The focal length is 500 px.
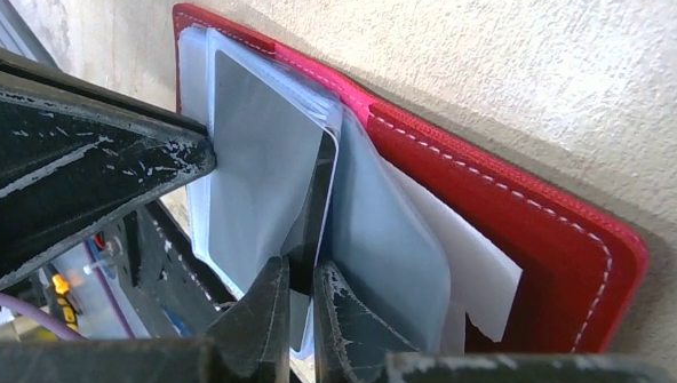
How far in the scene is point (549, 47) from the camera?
0.08 metres

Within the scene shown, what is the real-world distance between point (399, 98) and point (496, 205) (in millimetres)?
32

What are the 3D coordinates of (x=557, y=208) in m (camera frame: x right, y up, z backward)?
(0.038, -0.003, -0.087)

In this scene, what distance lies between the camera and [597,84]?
79mm

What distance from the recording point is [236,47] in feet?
0.46

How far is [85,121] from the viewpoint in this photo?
13.5 centimetres

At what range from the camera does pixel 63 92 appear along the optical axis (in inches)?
5.29

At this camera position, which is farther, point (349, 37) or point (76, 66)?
point (76, 66)

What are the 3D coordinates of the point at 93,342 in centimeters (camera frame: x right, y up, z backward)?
(-1.7, -1.0, -3.3)

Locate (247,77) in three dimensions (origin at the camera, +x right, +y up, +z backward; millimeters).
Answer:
(-26, 32, -138)

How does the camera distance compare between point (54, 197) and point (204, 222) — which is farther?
point (204, 222)

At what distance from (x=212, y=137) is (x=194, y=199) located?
0.123 feet

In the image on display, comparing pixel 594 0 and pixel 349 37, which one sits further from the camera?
pixel 349 37

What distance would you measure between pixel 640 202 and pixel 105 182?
0.13 meters

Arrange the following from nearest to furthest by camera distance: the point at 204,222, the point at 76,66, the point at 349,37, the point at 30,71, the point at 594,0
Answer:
the point at 594,0 < the point at 349,37 < the point at 30,71 < the point at 204,222 < the point at 76,66

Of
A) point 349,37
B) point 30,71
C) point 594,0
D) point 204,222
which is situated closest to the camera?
point 594,0

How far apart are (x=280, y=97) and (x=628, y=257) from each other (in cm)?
8.6

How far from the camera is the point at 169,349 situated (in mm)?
33

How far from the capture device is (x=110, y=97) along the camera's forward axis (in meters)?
0.15

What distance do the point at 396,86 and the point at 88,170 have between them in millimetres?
93

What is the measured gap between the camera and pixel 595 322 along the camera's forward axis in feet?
0.29

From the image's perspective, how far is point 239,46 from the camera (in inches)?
5.50

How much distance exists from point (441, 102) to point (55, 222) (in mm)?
116
